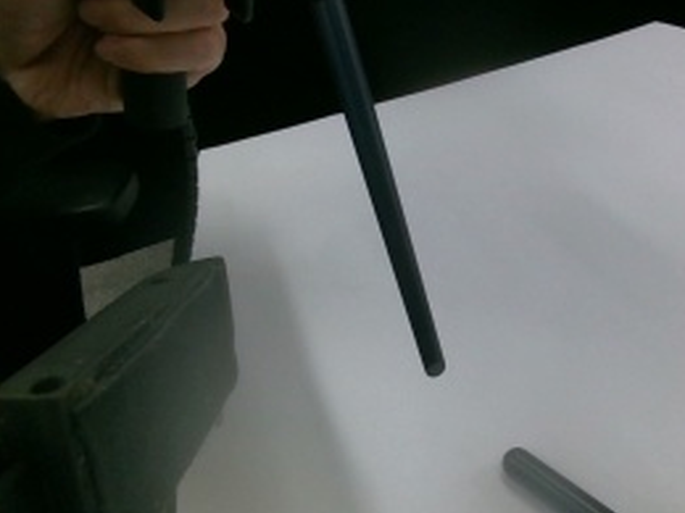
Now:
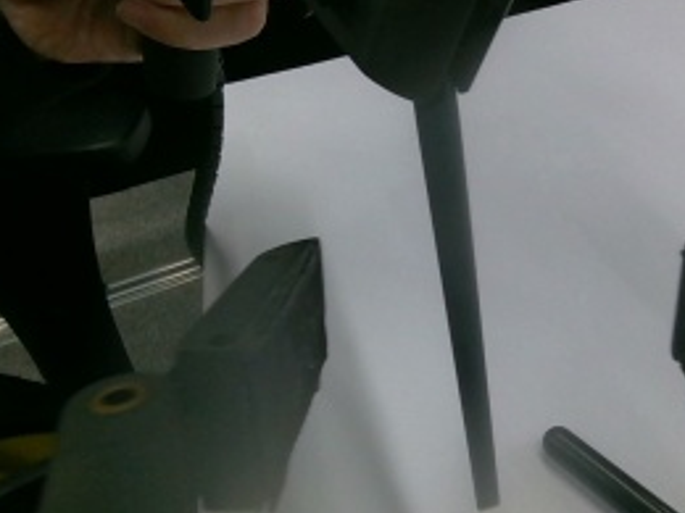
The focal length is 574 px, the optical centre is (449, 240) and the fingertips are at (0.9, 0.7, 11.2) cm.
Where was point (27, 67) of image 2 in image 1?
[32, 131]
